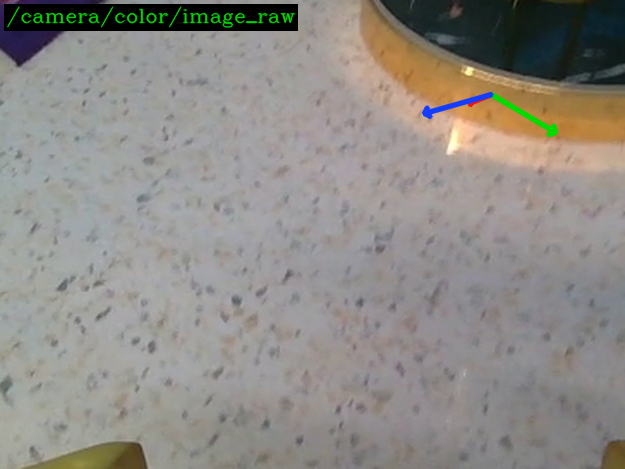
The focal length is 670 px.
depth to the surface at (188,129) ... 0.232m
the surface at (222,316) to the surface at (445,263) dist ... 0.063m
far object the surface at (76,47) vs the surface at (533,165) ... the surface at (76,47)
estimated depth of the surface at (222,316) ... 0.179m
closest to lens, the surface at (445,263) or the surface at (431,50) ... the surface at (445,263)
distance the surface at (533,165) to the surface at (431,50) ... 0.053m
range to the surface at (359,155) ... 0.220m
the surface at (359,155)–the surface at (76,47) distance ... 0.127m
